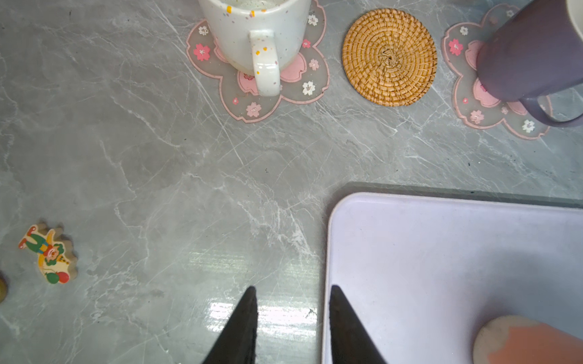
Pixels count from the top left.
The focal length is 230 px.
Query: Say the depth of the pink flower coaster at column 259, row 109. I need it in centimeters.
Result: ~23.4 centimeters.
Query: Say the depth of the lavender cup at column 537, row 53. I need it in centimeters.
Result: ~19.5 centimeters.
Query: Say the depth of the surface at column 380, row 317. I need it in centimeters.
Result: ~22.9 centimeters.
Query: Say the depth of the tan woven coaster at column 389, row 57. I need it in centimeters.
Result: ~24.5 centimeters.
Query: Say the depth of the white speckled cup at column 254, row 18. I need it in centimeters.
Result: ~14.5 centimeters.
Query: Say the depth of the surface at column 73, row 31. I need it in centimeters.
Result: ~23.0 centimeters.
